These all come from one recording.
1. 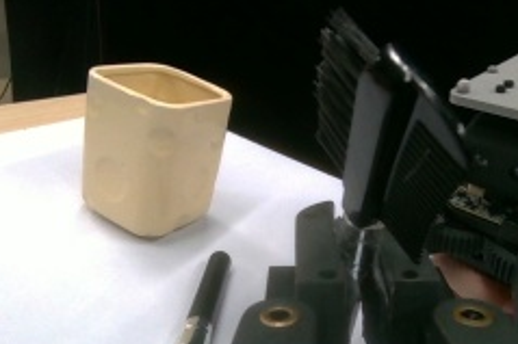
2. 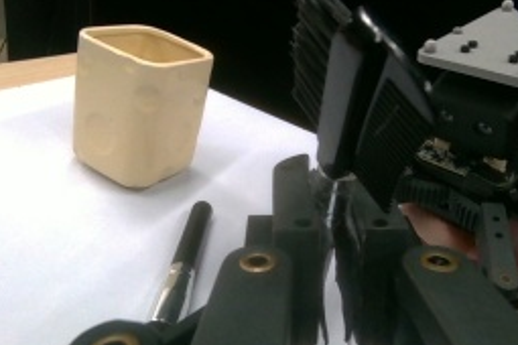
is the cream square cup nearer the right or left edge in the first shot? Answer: left
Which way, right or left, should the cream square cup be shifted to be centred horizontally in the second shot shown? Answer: right
